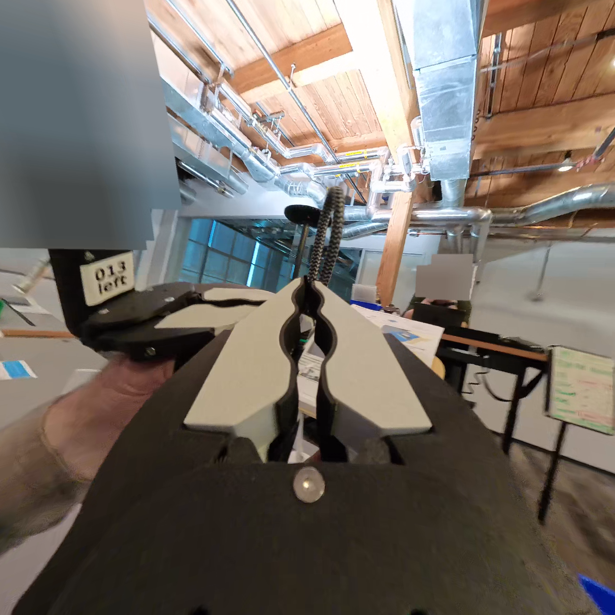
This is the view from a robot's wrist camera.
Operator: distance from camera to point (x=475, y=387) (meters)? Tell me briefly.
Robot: Point (x=475, y=387) appears at a camera distance of 3.781 m.
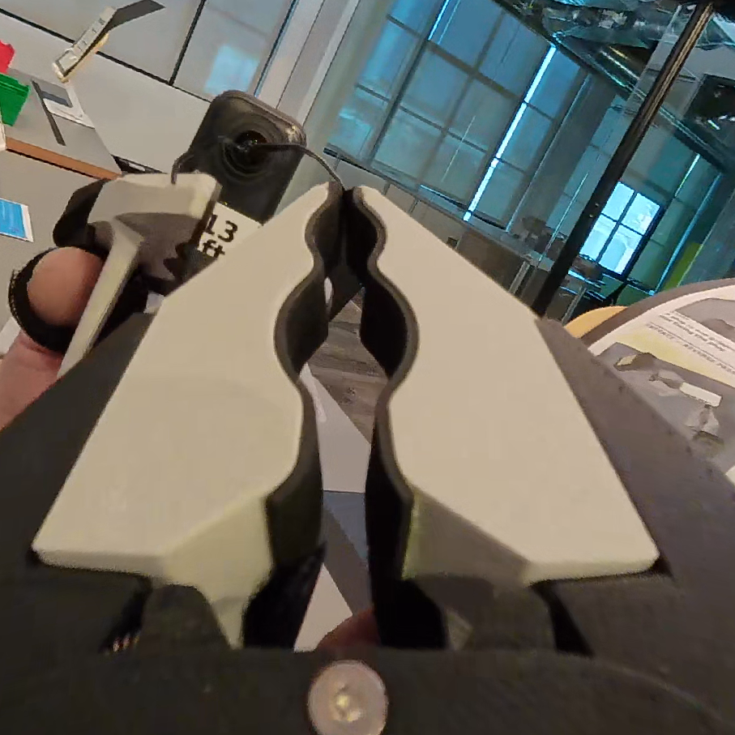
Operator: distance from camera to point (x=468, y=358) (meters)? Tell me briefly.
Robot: Point (x=468, y=358) appears at a camera distance of 0.089 m.
